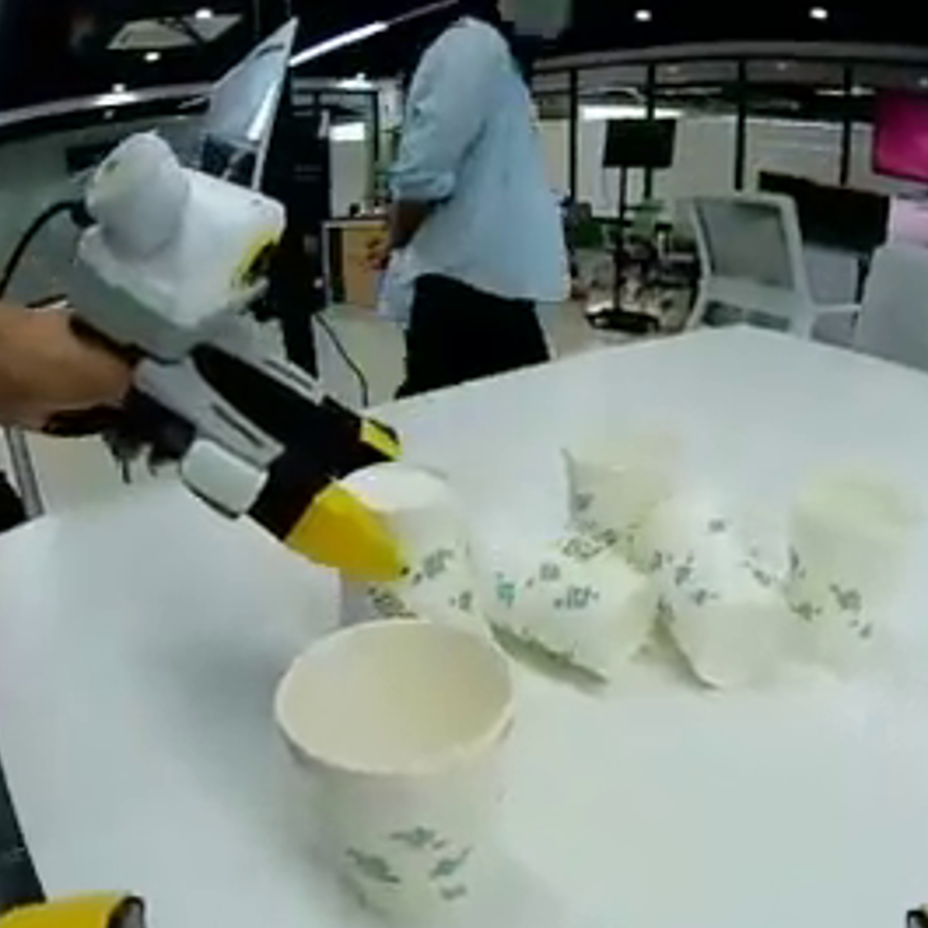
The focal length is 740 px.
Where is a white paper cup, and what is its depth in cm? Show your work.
Pixel: (393, 716)
Endpoints: (299, 766), (495, 766)
Apparent span = 495 − 299 = 196 px
Actual span ≈ 5.8 cm
Depth = focal length × actual span / apparent span = 740 × 5.8 / 196 = 21.9 cm
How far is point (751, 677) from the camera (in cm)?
36.6
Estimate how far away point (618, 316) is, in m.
4.75
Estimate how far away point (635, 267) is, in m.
5.23
